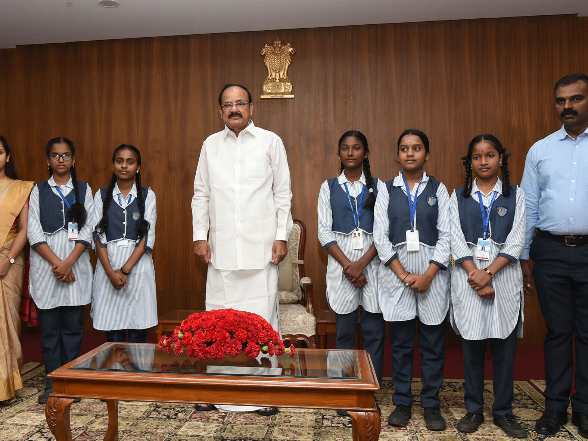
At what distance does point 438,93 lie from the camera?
15.6ft

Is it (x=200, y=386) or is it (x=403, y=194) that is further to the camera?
(x=403, y=194)

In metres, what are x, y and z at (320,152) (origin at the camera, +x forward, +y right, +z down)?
(4.80, 0.24, -0.63)

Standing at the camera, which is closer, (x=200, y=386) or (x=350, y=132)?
(x=200, y=386)

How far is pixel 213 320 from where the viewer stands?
7.12 ft

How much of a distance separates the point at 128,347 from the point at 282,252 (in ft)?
3.52

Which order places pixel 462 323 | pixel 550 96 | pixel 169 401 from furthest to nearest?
pixel 550 96 → pixel 462 323 → pixel 169 401

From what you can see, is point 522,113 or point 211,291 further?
point 522,113

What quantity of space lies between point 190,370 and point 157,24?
11.7 ft

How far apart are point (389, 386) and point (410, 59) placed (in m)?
2.89

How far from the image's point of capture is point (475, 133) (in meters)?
4.76

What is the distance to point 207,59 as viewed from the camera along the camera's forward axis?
485 centimetres

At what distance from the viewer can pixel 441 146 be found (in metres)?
4.77

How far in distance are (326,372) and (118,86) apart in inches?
155

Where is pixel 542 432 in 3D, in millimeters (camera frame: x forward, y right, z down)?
(2764, 1272, 1091)

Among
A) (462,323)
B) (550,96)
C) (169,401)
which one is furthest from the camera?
(550,96)

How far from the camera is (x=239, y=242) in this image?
3.03 meters

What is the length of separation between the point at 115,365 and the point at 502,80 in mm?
4162

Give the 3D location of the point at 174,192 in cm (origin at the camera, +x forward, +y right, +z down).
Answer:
(489, -116, -27)

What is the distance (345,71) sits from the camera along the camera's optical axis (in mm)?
4788

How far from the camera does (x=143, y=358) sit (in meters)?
2.18

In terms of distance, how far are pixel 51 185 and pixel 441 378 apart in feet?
8.60

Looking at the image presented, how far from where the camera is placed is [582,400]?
284cm
